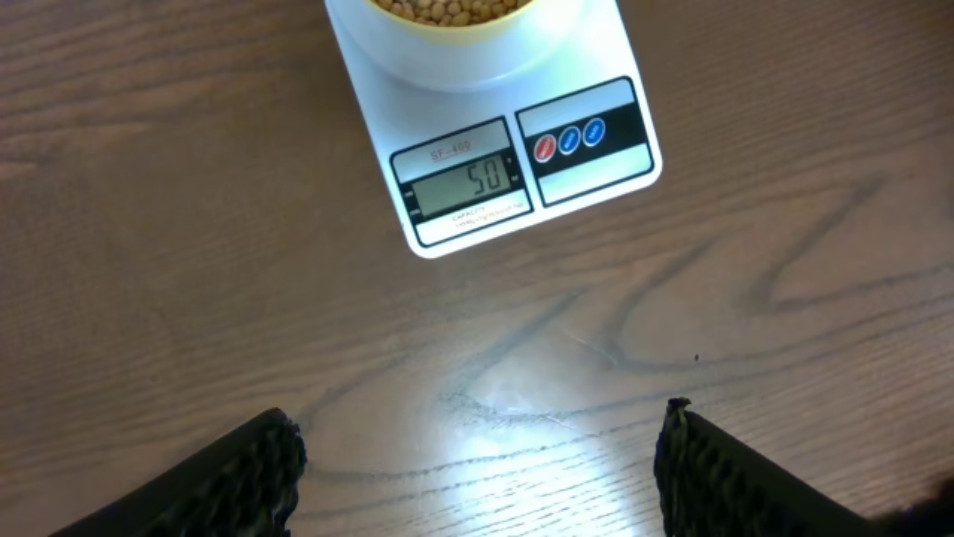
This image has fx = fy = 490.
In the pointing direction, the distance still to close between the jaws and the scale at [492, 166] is twenty centimetres.
